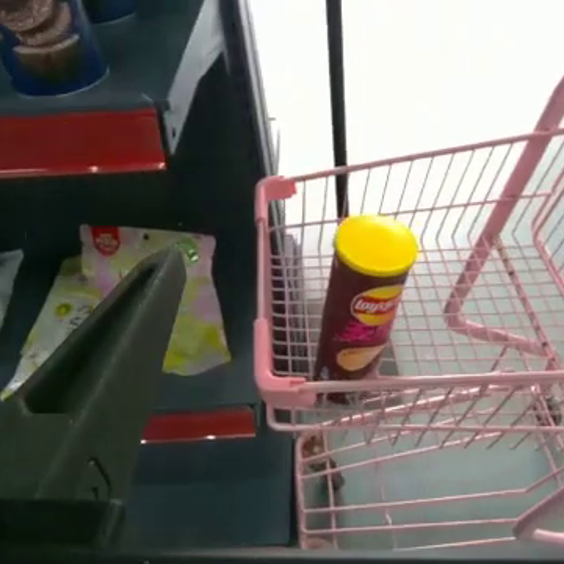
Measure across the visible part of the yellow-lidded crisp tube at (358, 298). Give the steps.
True size ≈ 6.2 cm
Edge pixels: (326, 293), (397, 305)
Size in the image = sqrt((397 - 326)^2 + (305 - 293)^2) = 72 px
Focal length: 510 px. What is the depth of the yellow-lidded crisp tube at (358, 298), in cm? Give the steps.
Distance from the camera = focal length * true size / size in the image = 510 * 6.2 / 72 = 43.9 cm
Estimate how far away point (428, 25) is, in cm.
287.3
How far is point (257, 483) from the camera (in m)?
0.99
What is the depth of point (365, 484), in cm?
108.4
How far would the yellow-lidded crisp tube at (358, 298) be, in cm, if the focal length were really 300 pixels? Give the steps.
Distance from the camera = focal length * true size / size in the image = 300 * 6.2 / 72 = 25.8 cm
